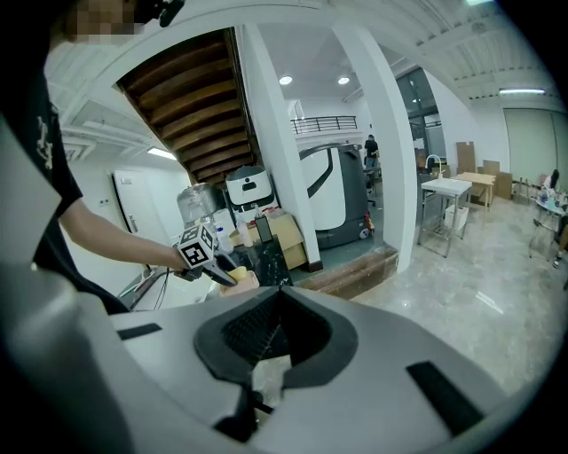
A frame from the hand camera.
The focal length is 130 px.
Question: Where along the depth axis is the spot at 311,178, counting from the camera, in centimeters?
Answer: about 123.1 centimeters

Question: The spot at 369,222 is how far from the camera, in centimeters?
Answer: about 133.0 centimeters

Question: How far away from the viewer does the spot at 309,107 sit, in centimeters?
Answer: about 512.6 centimeters

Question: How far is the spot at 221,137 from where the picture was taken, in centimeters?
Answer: about 181.7 centimeters

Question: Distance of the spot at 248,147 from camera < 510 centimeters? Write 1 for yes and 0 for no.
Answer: 1

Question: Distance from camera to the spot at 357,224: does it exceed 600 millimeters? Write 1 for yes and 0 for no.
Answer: 1

